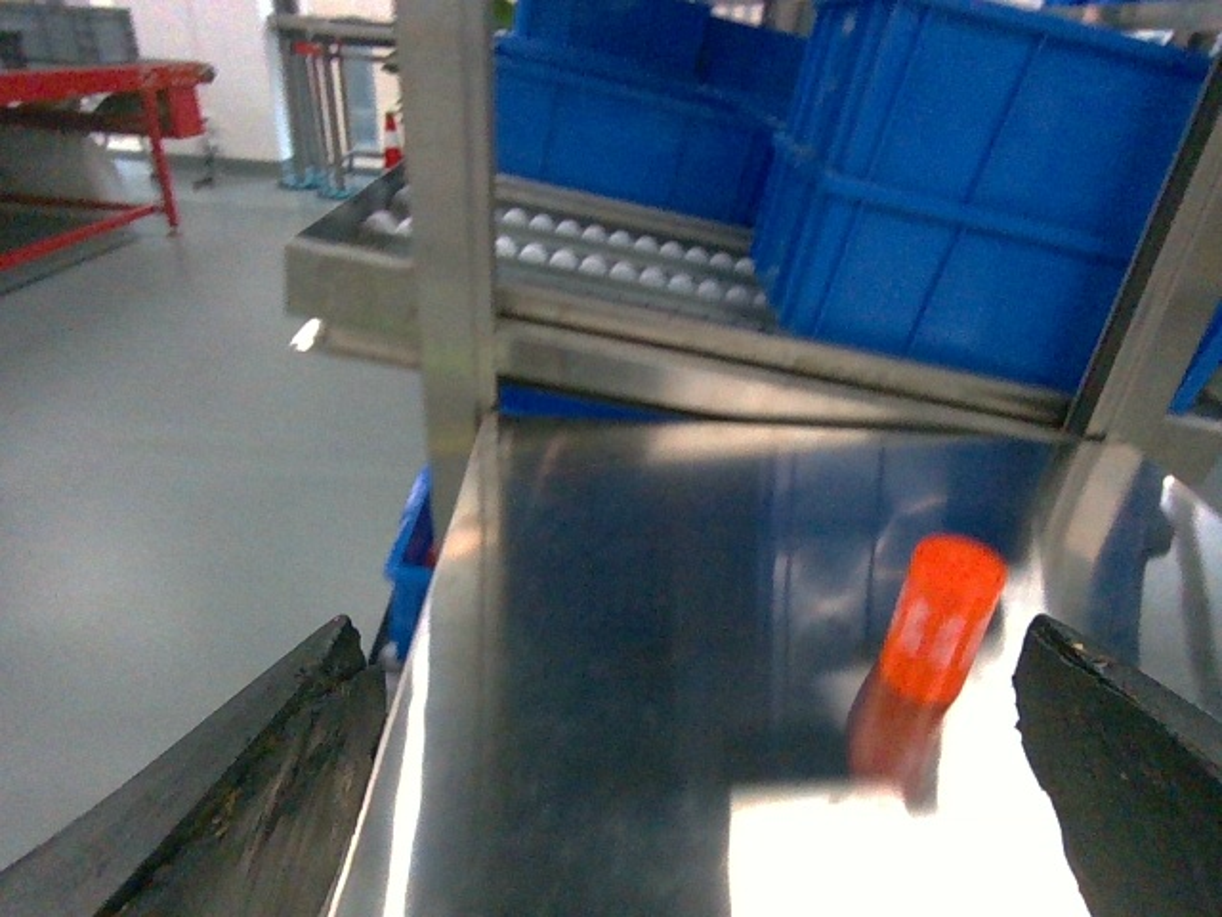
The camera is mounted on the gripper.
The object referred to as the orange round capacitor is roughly 10 centimetres long.
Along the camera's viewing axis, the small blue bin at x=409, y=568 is 94 centimetres out.
